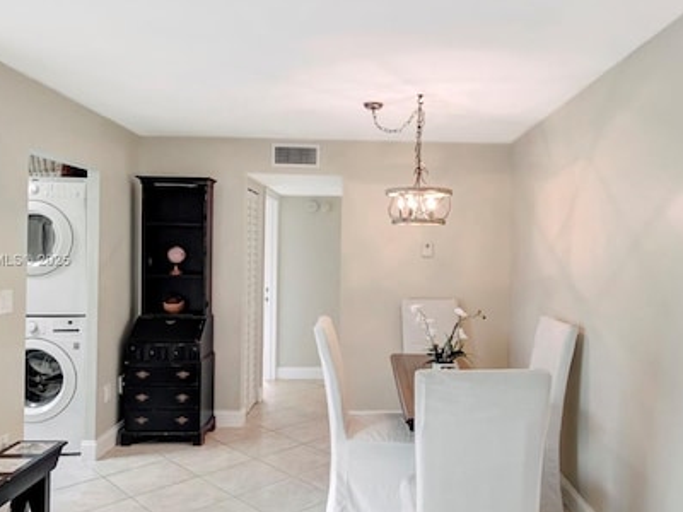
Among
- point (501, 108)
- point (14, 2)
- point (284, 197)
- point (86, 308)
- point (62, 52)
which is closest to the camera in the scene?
point (14, 2)

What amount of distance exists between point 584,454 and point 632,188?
154 centimetres

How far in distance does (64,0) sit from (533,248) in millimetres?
3122

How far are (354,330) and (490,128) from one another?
2018 millimetres

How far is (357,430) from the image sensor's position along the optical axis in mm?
2934

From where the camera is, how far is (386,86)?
2.95 metres

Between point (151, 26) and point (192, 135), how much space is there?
7.29ft

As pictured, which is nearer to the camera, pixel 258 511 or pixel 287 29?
pixel 287 29

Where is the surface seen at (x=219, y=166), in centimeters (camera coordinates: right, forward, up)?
(-101, 455, 76)

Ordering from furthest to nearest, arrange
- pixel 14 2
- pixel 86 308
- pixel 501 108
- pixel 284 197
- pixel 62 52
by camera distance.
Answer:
pixel 284 197 > pixel 86 308 > pixel 501 108 > pixel 62 52 > pixel 14 2

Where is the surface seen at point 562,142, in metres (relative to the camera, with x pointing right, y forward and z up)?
(1.42, 3.20, 0.73)

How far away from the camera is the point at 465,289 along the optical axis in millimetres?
4438

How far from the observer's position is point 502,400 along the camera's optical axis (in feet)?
5.83

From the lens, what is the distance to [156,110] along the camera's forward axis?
3.74 metres

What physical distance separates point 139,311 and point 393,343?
2.13 m

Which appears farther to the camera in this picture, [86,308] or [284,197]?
[284,197]

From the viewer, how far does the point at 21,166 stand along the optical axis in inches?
123

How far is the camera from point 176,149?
4.57m

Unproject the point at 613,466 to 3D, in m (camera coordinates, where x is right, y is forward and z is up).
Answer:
(1.36, 2.45, -1.06)

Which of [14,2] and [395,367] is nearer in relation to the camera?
[14,2]

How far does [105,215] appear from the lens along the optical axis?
13.2 feet

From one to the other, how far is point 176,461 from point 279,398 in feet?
5.67

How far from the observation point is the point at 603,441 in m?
2.58
